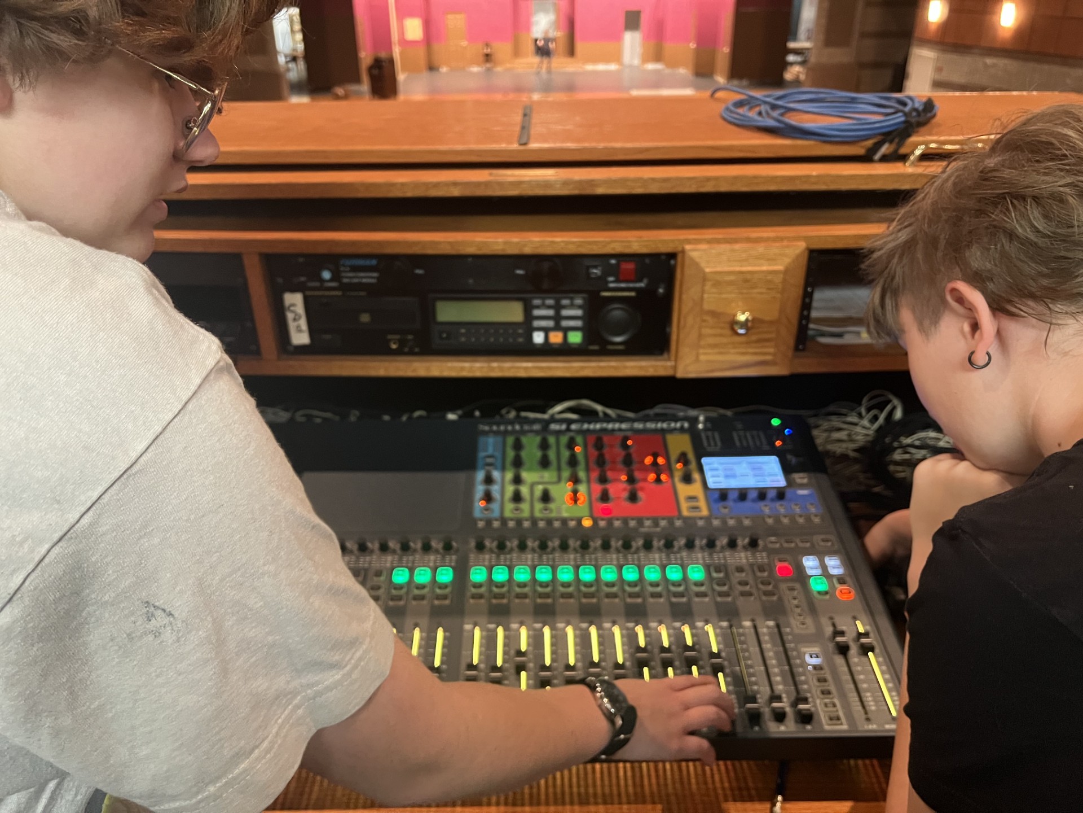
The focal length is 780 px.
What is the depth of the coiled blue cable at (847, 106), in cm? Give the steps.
Opposite edges: (710, 93), (937, 110)
True size ~ 28.8 cm
Size in pixels = sqrt((937 - 710)**2 + (110 - 93)**2) = 228 px
Depth = focal length * true size / size in pixels = 780 * 28.8 / 228 = 98.5 cm
